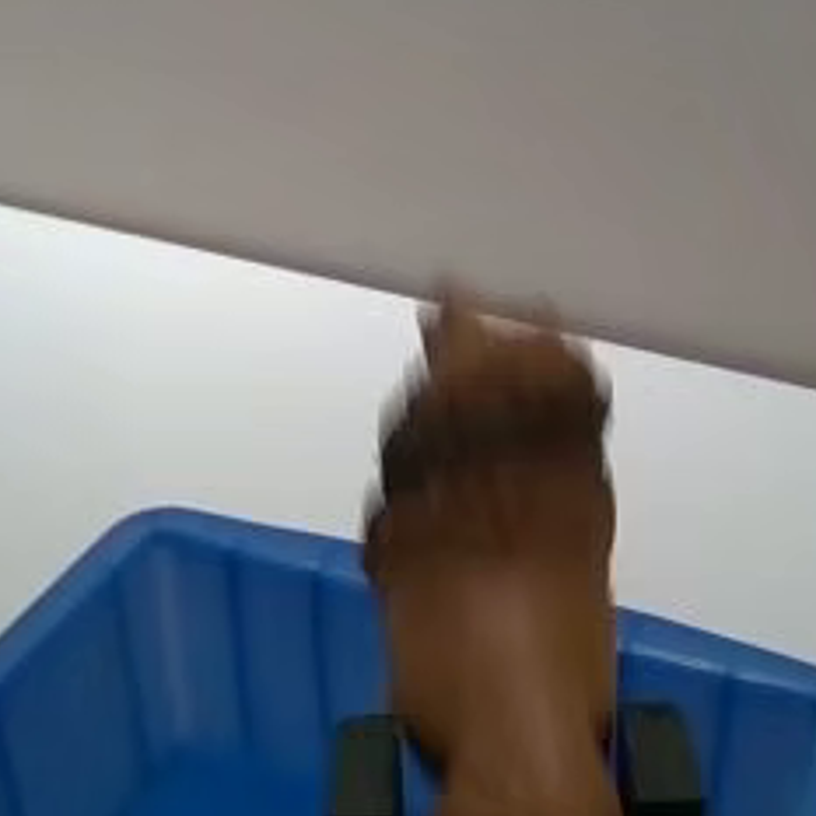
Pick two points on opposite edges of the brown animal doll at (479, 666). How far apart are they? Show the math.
Actual size ~ 2.6 cm
Opposite edges: (391, 670), (615, 661)
Size in pixels = sqrt((615 - 391)**2 + (670 - 661)**2) = 224 px
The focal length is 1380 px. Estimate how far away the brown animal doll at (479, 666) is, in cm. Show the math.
Depth = focal length * actual size / size in pixels = 1380 * 2.6 / 224 = 16.0 cm
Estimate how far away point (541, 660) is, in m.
0.158
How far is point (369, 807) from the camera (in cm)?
15.1
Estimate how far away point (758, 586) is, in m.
0.432
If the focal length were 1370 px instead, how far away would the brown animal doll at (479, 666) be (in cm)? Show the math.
Depth = focal length * actual size / size in pixels = 1370 * 2.6 / 224 = 15.9 cm
